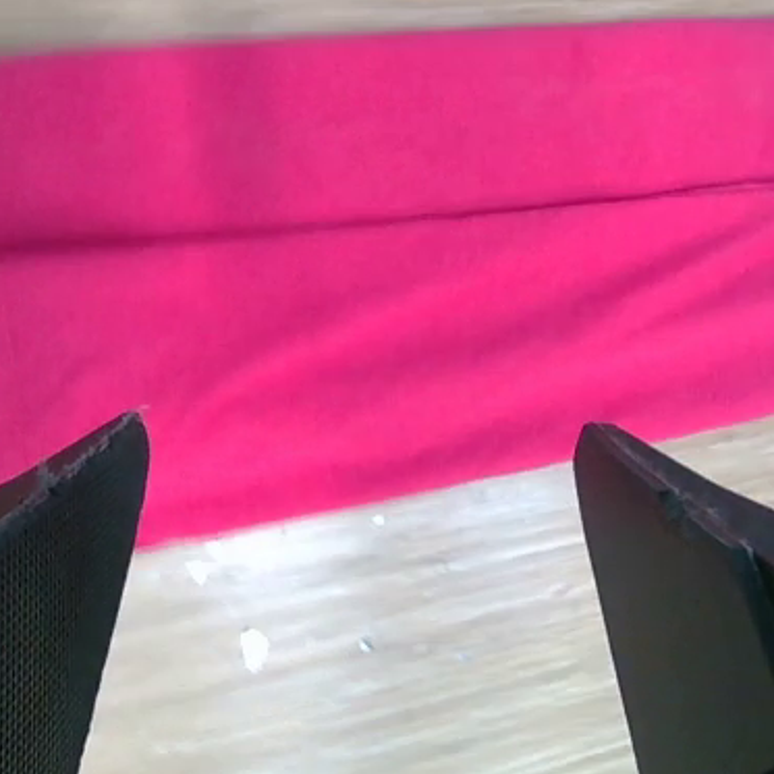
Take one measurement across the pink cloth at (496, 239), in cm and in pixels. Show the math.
Real size ~ 17.7 cm
Endpoints: (481, 32), (514, 470)
Size in pixels = sqrt((514 - 481)**2 + (470 - 32)**2) = 439 px
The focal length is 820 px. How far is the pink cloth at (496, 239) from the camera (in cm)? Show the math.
Depth = focal length * real size / size in pixels = 820 * 17.7 / 439 = 33.1 cm
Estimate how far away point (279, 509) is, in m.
0.32
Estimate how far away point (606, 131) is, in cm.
32.9
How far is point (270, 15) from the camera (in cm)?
28.8
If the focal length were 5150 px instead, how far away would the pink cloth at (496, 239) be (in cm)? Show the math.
Depth = focal length * real size / size in pixels = 5150 * 17.7 / 439 = 207.6 cm
